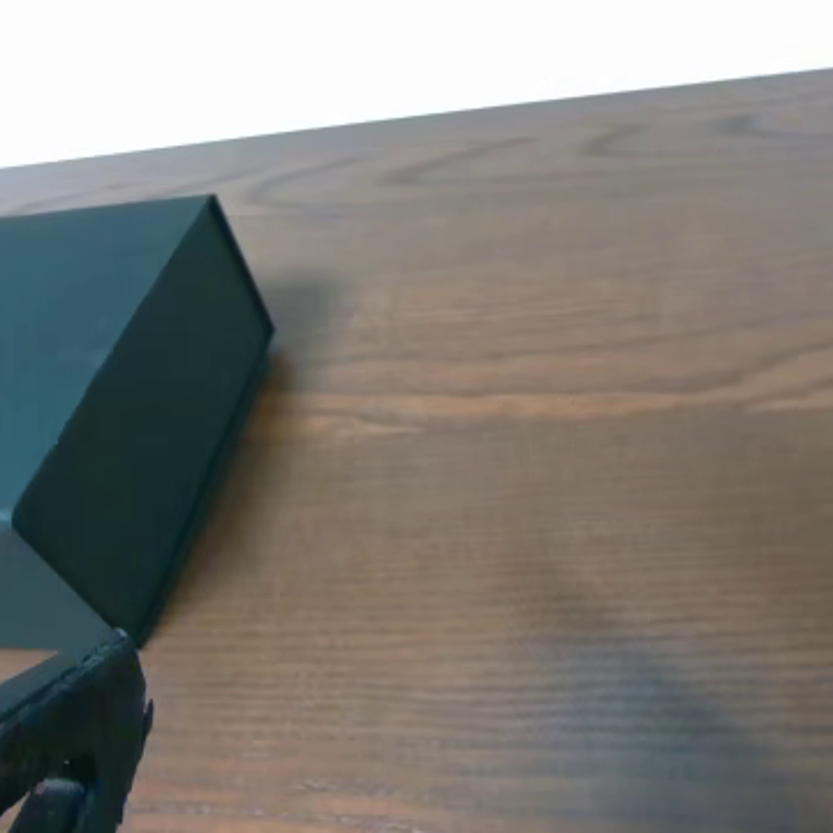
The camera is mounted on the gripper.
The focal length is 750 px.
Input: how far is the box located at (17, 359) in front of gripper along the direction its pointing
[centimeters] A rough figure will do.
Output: 18 centimeters
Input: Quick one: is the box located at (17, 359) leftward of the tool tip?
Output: yep
